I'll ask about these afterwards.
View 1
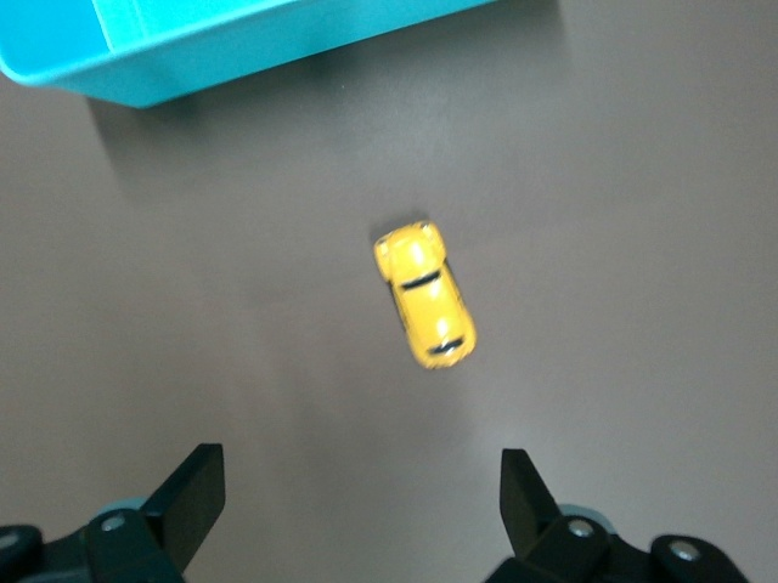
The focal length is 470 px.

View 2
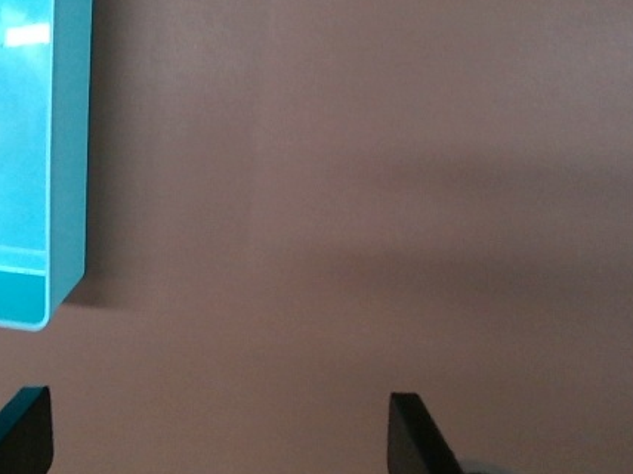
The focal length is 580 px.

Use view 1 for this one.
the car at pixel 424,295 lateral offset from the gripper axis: 32 millimeters right.
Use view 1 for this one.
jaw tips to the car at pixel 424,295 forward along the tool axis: 162 millimeters.
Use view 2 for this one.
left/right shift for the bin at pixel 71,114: 148 millimeters left.
